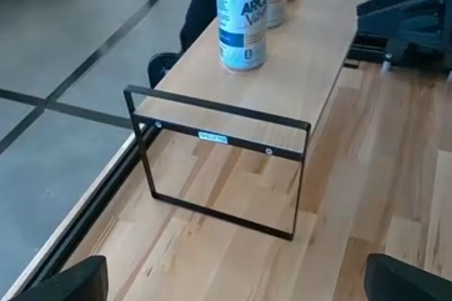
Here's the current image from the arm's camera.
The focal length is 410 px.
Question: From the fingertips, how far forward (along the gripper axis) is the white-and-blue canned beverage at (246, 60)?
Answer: Roughly 412mm ahead of the tips.

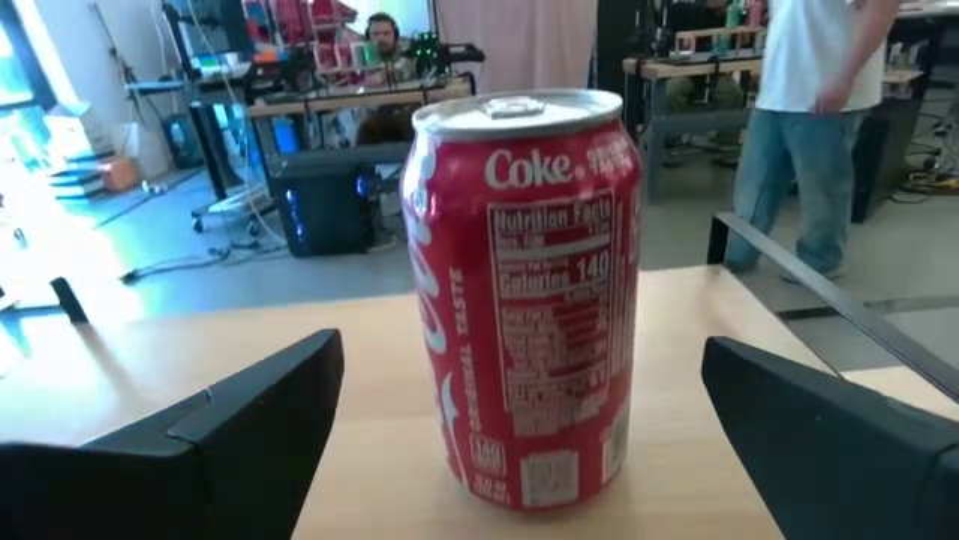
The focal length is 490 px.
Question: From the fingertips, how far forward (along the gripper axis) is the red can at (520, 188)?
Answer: Roughly 9mm ahead of the tips.

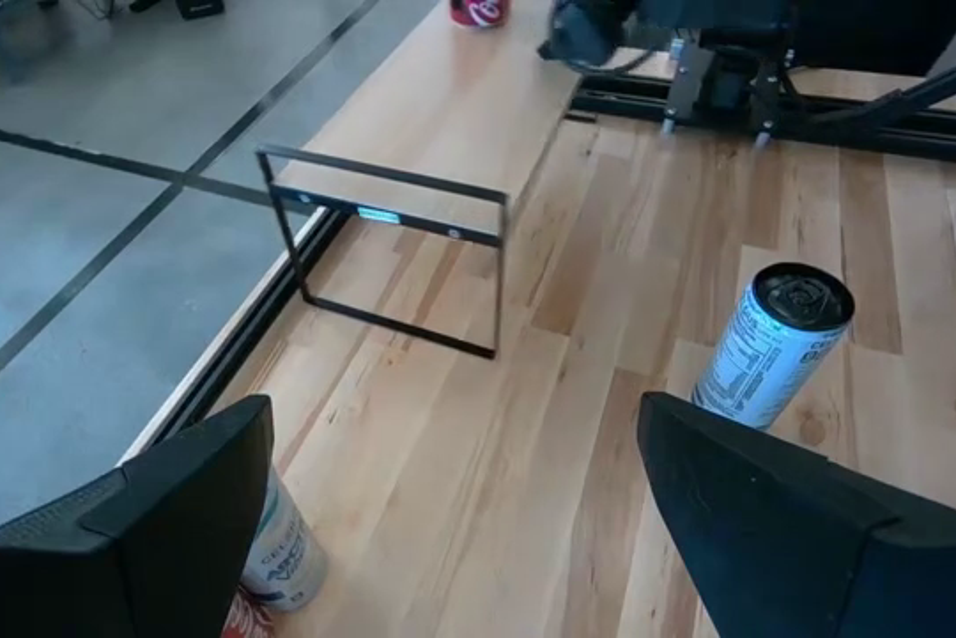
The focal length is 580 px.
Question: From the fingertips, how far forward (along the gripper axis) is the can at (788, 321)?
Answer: Roughly 212mm ahead of the tips.

